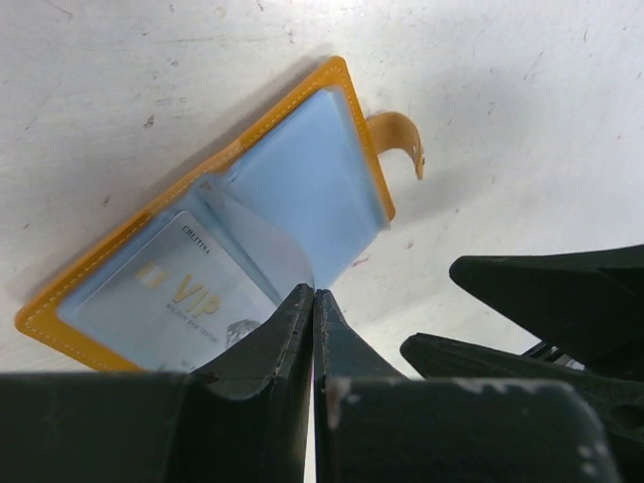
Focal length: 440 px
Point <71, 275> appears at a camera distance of 6.5 inches.
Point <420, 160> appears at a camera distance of 9.8 inches.
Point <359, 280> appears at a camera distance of 10.4 inches.
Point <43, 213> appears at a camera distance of 6.0 inches.
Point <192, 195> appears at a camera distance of 7.1 inches.
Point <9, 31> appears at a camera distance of 5.1 inches.
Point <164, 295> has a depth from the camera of 7.5 inches.
